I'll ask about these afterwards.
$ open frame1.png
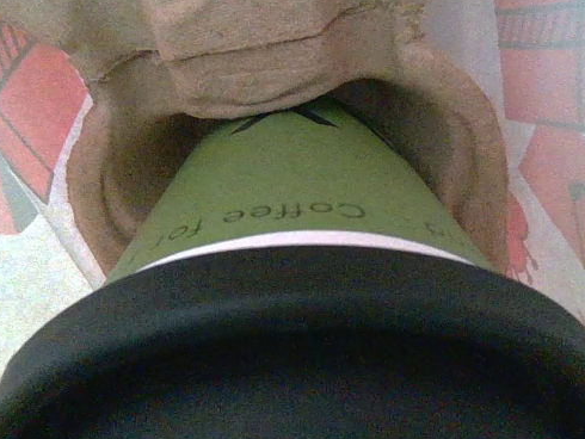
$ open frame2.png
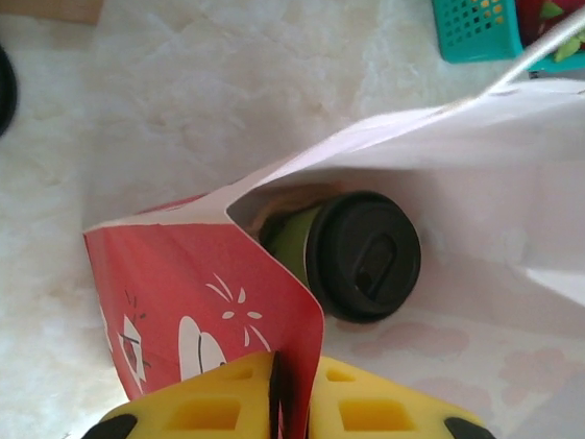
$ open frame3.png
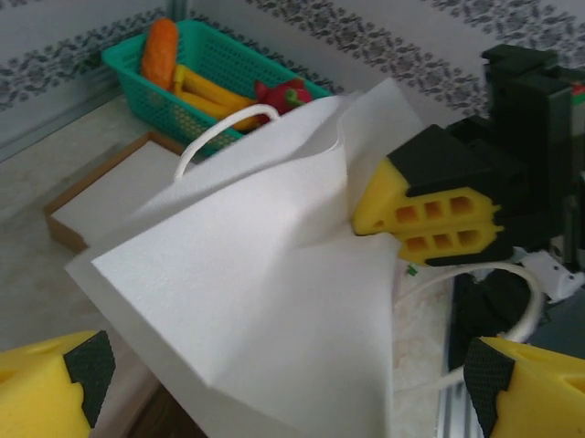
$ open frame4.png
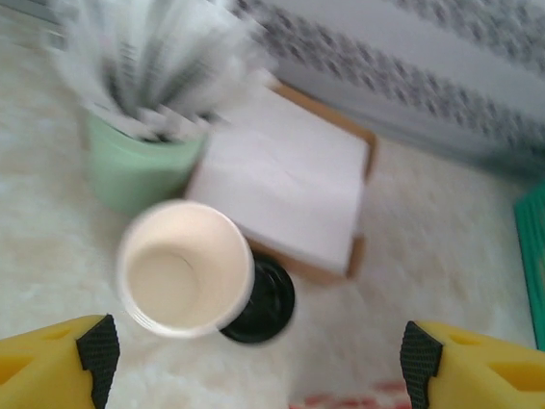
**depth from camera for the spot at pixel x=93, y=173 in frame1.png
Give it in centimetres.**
12.2

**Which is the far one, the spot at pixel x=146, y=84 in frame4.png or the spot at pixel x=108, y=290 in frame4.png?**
spot at pixel x=108, y=290 in frame4.png

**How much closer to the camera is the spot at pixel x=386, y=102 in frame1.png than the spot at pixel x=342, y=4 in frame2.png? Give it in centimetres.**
28.6

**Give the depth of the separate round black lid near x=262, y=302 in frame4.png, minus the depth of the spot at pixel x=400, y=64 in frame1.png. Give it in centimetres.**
29.9

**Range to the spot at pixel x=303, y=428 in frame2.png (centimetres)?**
7.4

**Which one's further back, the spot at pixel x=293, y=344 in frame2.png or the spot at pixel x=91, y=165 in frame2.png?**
spot at pixel x=91, y=165 in frame2.png

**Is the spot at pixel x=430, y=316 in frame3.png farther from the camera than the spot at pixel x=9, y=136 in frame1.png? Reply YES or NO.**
YES

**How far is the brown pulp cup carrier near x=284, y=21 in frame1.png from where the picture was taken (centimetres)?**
9.7

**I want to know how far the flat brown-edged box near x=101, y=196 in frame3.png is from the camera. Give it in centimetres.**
48.1

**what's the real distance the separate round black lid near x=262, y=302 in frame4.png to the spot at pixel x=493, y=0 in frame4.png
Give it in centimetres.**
42.2

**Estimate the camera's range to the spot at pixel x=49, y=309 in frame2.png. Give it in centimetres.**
27.8

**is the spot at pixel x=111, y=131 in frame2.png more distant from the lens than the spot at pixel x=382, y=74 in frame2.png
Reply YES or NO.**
NO

